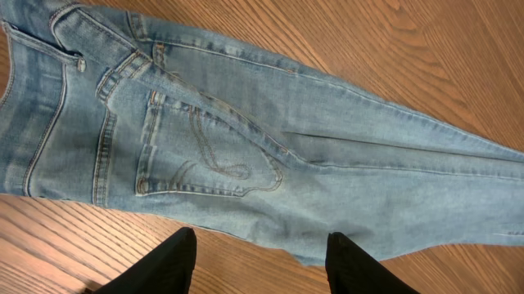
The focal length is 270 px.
If the gripper were to line up with the stitched back pocket at <199, 159>, would it shift left or right? Answer: Left.
Find: distance between gripper tips and the jeans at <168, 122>. Answer: 198 mm.
At what distance from the camera does the stitched back pocket at <199, 159> appear? Answer: 277 mm.
